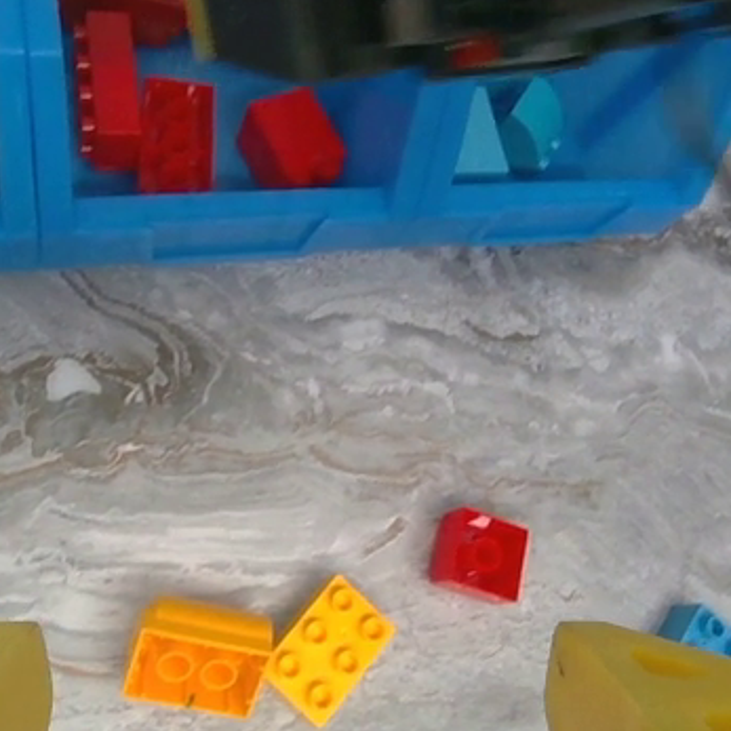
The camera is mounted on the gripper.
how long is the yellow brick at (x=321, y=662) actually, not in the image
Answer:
Estimated 4.6 centimetres.
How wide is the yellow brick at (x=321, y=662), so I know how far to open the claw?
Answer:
About 3.1 centimetres across.
